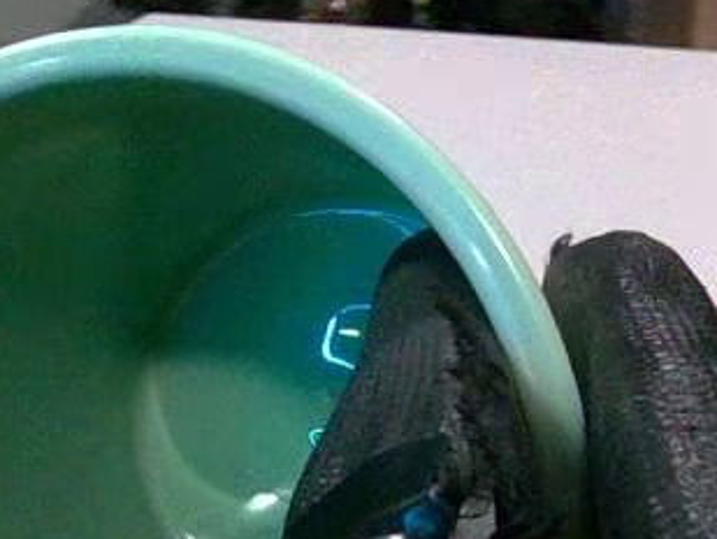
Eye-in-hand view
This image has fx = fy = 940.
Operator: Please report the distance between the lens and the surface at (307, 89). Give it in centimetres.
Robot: 7.7 cm, roughly.
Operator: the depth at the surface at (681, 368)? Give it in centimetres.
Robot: 6.6 cm or so.
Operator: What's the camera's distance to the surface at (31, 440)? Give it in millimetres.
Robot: 131 mm from the camera.
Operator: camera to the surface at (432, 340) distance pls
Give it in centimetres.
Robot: Around 6.9 cm.
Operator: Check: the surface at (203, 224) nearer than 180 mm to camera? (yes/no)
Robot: Yes
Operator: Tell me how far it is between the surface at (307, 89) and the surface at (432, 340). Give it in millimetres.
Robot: Looks like 23 mm.
